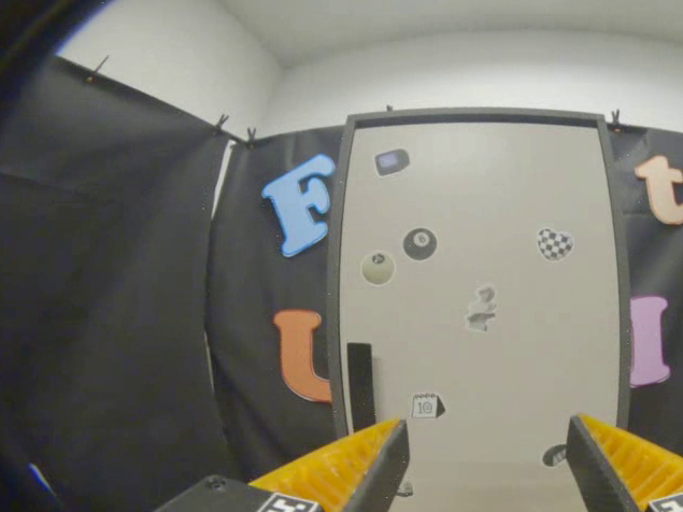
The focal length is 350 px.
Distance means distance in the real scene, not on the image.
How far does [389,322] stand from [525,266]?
0.18 m

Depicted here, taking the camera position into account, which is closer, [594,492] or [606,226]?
[594,492]

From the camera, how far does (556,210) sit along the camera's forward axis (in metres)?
0.37

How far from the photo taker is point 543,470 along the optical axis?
0.31 m

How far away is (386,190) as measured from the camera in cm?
45.8

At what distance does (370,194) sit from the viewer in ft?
1.53

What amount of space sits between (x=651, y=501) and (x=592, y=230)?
40.2 cm

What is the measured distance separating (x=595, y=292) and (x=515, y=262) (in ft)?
0.36

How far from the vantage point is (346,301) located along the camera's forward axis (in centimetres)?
44.5

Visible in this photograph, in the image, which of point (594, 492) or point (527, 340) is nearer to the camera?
point (594, 492)

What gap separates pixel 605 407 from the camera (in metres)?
0.29

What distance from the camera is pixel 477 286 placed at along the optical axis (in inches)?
15.23

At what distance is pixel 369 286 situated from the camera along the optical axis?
43.7cm

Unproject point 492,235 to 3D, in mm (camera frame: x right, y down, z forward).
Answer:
(181, -31, 393)

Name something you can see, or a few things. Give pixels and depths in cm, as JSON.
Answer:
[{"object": "tall shoe cabinet", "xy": [478, 325], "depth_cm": 37.7}, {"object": "black vertical handle", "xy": [359, 383], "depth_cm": 41.0}]

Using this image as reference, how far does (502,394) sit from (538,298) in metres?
0.14

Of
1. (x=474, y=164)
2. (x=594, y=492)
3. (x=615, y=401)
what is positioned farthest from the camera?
(x=474, y=164)

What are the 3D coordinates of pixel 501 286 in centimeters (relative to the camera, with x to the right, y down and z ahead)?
(18.7, 4.1, 37.5)
